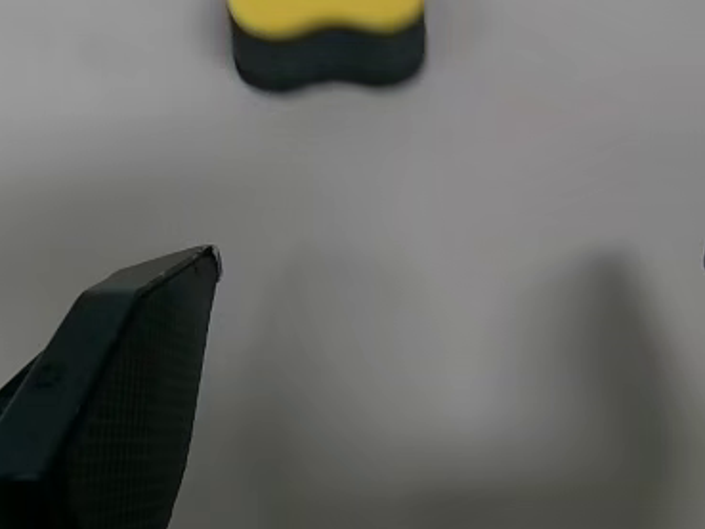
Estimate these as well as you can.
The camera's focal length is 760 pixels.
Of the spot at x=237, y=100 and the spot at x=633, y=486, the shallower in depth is the spot at x=633, y=486.
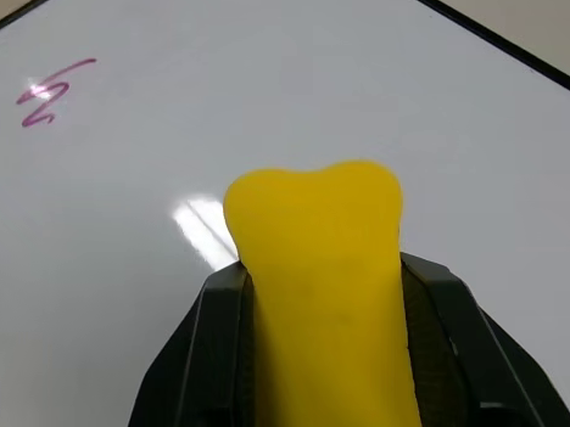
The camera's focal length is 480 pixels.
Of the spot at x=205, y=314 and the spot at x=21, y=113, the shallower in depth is the spot at x=205, y=314.
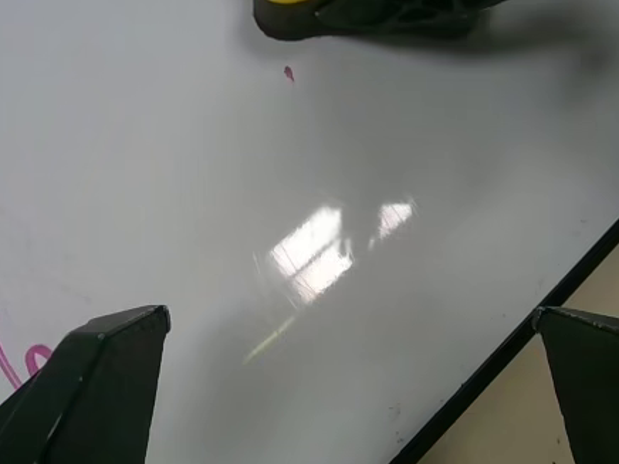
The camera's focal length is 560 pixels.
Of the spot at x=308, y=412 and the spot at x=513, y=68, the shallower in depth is the spot at x=308, y=412.
